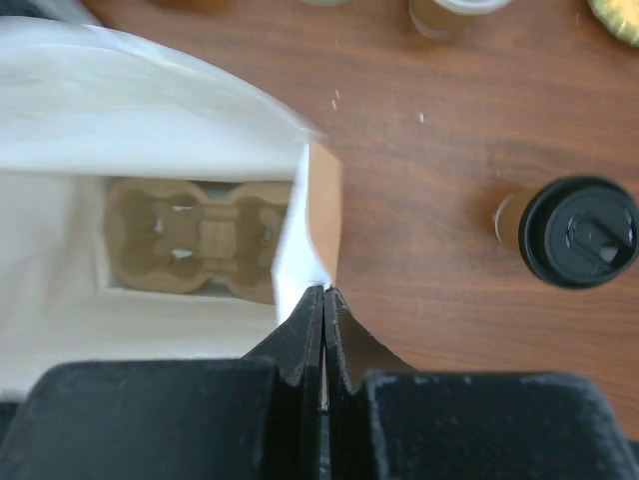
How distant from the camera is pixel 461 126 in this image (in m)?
0.38

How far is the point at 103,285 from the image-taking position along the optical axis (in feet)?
1.14

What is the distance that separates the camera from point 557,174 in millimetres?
379

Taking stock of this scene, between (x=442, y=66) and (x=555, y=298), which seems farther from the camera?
(x=555, y=298)

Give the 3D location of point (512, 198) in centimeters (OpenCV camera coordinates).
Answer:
(17.1, -4.4, 36.0)

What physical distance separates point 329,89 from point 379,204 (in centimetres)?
12.0

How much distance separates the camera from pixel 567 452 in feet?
0.10

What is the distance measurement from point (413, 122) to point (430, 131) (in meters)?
0.02

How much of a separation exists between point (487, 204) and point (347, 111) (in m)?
0.16

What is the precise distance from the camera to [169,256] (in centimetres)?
35.3

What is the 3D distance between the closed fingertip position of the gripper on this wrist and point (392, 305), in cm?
26.8

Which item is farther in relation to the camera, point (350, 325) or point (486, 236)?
point (486, 236)

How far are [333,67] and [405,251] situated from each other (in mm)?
191

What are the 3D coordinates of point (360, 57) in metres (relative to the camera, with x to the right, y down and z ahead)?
(0.032, -0.178, 0.368)

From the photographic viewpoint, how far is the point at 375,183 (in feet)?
1.27

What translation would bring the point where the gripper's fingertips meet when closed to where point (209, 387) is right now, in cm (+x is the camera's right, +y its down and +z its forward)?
(-0.8, -0.6, -11.7)

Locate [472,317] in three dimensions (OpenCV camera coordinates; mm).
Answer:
(150, 74, 405)

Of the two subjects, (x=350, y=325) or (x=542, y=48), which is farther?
(x=542, y=48)

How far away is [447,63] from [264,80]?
0.572 ft

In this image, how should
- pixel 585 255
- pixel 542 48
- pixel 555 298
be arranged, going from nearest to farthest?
pixel 585 255 < pixel 542 48 < pixel 555 298

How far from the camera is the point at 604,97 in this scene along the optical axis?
0.37 m

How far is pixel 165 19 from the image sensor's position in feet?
1.21

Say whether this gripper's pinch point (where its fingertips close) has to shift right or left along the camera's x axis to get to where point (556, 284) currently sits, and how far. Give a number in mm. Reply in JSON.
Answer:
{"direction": "right", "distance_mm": 179}

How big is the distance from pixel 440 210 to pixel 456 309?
0.340 feet

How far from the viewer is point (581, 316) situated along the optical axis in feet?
1.31

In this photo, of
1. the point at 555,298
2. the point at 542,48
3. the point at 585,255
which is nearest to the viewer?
the point at 585,255

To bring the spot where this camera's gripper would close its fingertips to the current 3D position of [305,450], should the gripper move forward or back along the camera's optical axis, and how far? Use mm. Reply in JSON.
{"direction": "back", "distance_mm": 87}
